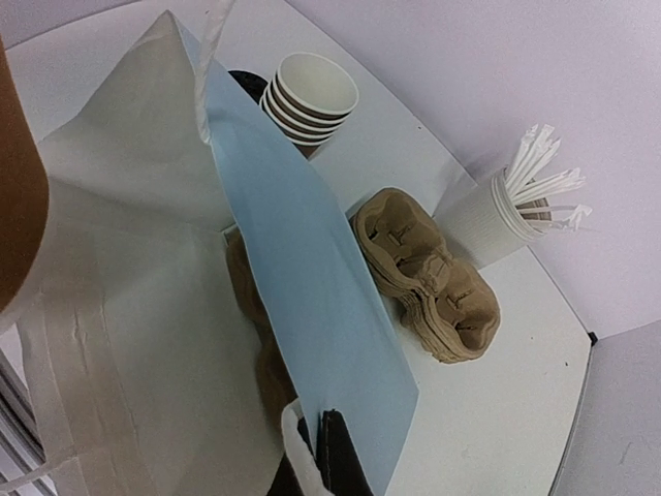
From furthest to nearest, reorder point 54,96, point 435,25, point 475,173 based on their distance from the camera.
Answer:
point 475,173 → point 435,25 → point 54,96

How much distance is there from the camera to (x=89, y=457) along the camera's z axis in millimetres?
201

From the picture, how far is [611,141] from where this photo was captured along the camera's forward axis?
431 millimetres

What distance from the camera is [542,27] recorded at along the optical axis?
0.404m

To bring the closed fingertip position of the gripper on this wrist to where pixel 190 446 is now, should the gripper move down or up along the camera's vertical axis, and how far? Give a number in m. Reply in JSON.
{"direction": "down", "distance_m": 0.109}

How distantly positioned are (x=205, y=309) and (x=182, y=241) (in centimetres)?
6.7

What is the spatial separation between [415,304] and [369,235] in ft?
0.305

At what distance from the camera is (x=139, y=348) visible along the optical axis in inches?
10.10

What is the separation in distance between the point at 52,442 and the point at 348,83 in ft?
1.404

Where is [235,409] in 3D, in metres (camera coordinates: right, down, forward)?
(-0.075, 0.138, 0.278)

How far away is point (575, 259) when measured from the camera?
23.34 inches

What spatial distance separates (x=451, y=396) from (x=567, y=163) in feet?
1.439

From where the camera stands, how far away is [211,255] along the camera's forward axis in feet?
1.067

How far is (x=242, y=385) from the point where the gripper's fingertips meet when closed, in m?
0.220

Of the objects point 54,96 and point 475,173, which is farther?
point 475,173

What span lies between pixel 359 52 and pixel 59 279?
639 millimetres

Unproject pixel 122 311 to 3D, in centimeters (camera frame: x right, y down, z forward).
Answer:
(-16.6, 5.2, 25.9)

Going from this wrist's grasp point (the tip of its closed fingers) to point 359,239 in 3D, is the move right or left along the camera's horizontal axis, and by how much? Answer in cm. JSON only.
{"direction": "right", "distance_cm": 3.7}

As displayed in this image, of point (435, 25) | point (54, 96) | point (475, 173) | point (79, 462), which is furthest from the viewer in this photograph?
point (475, 173)

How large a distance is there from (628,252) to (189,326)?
0.734 metres

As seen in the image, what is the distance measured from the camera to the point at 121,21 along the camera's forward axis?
0.428 meters

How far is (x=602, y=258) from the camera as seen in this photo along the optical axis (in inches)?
21.72

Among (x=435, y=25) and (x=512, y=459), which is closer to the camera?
(x=512, y=459)

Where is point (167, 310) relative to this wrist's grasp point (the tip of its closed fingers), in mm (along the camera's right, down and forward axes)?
(-132, 1, 188)

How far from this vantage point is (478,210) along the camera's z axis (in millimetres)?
415

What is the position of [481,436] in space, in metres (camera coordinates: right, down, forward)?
(0.218, 0.258, 0.409)
